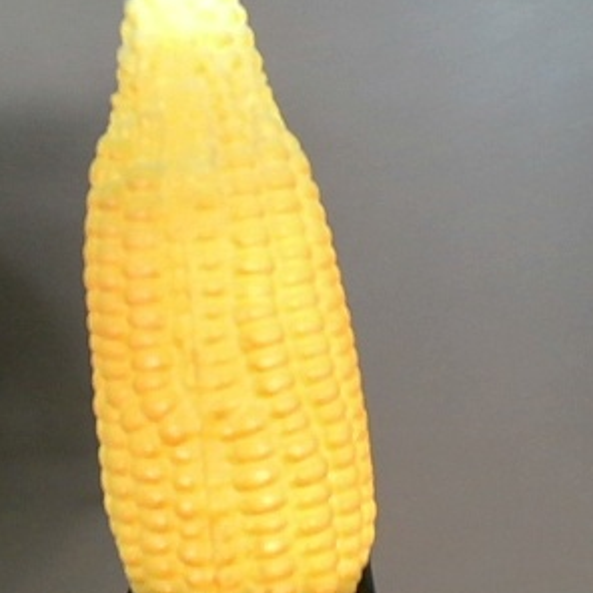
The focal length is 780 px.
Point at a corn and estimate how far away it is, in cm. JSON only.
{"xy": [231, 417], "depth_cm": 11.7}
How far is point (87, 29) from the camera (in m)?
0.379
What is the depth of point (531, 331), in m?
0.427
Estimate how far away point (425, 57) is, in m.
0.385
